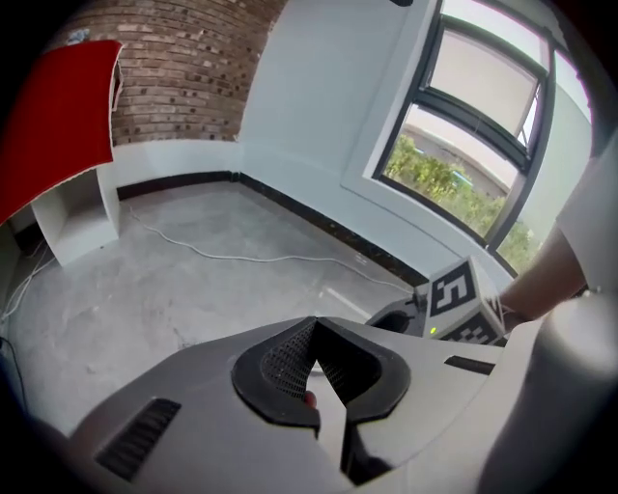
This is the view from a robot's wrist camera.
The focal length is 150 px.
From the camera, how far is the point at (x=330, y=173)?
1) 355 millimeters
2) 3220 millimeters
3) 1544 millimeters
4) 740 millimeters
4
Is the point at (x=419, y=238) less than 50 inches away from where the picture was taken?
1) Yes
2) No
1
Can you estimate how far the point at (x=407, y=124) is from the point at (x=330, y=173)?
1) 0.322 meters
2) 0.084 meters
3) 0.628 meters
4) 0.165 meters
3
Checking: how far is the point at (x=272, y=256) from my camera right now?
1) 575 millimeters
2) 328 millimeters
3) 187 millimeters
1
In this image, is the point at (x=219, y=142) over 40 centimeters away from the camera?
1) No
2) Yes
2
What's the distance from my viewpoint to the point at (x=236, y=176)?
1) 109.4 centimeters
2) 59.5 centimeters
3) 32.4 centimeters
1
